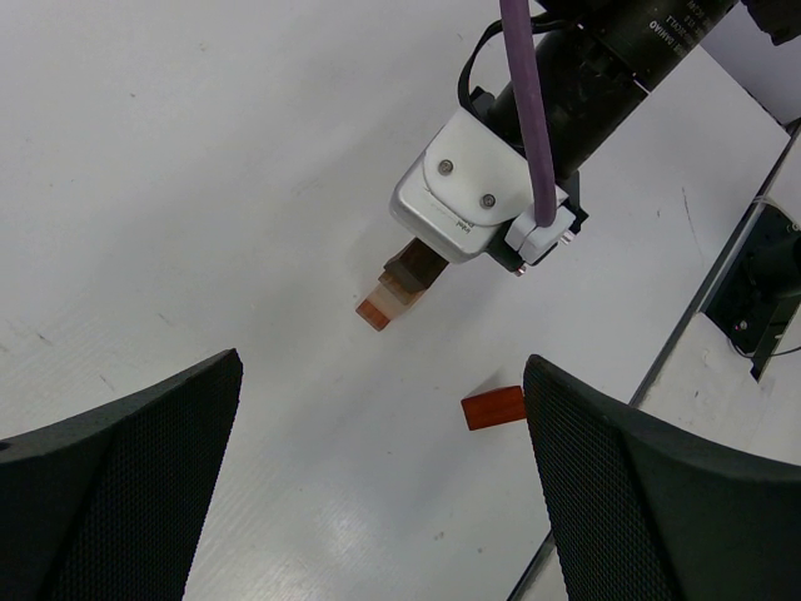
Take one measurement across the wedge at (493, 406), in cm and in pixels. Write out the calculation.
Actual span: about 3.1 cm
Edge pixels: (490, 391), (498, 425)
Span in pixels = sqrt((498 - 490)^2 + (425 - 391)^2) = 35 px
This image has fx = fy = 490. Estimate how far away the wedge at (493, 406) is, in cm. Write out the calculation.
Depth = focal length * actual span / span in pixels = 490 * 3.1 / 35 = 43.4 cm
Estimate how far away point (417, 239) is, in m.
0.347
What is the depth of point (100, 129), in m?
0.425
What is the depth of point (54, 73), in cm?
42.5
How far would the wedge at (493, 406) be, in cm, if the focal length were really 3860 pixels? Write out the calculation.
Depth = focal length * actual span / span in pixels = 3860 * 3.1 / 35 = 341.9 cm
